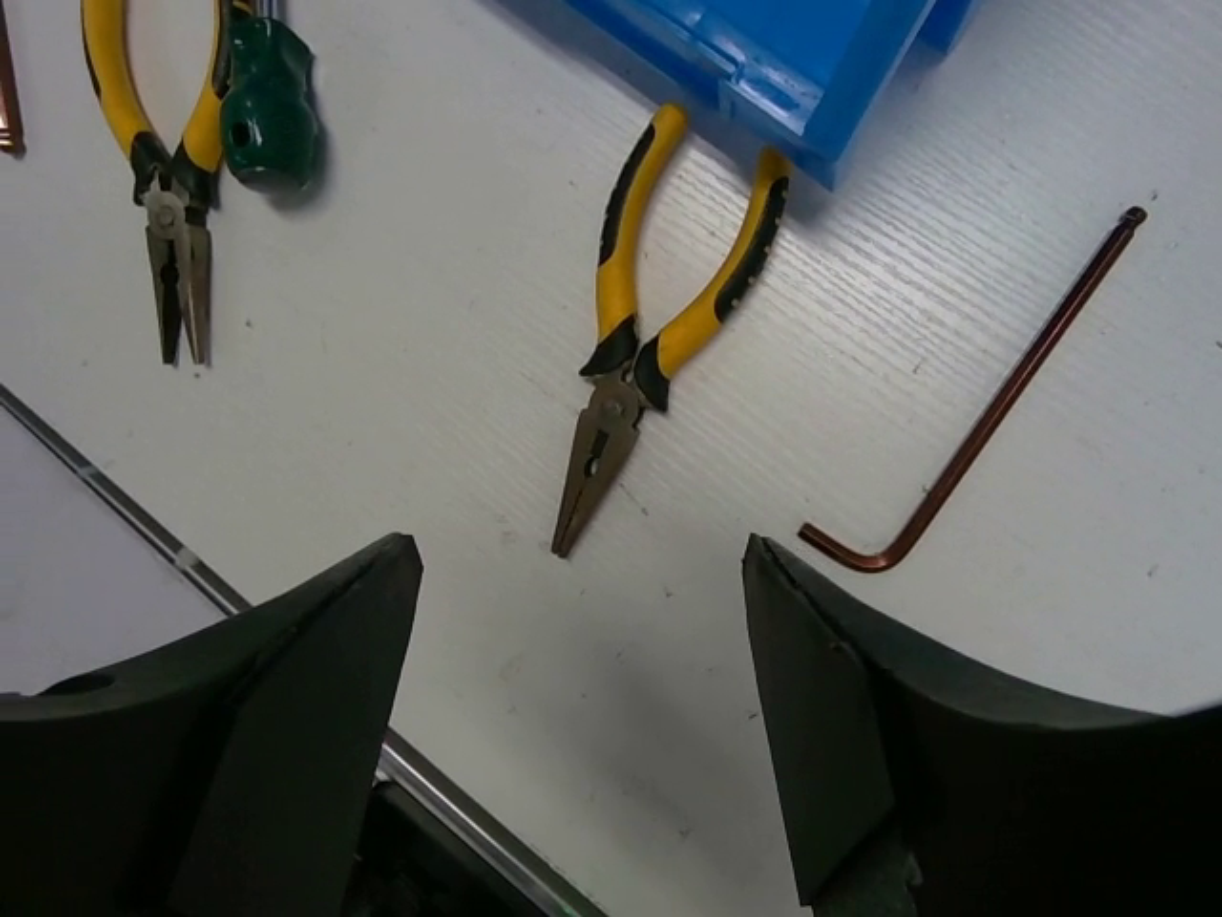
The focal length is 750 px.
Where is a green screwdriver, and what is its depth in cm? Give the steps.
Location: (270, 123)
Endpoints: (226, 97), (312, 97)
Size in the image = 312 - 226 = 86 px
Real size ≈ 3.0 cm
Distance = focal length × real size / size in the image = 750 × 3.0 / 86 = 26.2 cm
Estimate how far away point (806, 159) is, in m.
0.218
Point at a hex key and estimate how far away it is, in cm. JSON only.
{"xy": [1110, 253], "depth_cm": 23.4}
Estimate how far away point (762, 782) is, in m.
0.280
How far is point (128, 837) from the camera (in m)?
0.062
